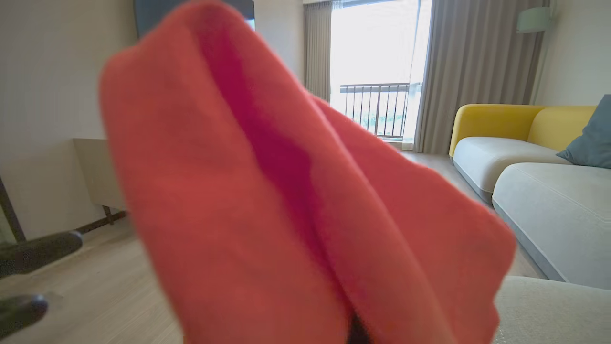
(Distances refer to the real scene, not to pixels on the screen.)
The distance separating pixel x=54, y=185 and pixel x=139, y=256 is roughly 55.6 centimeters.
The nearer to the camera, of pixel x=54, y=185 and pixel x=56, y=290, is pixel x=56, y=290.
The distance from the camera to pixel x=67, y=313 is 75.4 centimeters.
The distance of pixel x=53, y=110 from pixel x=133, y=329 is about 106.5 centimeters.
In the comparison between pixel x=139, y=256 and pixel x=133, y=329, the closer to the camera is pixel x=133, y=329.
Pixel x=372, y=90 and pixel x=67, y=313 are 357.7 centimeters apart.
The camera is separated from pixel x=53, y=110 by 104.8 centimeters.
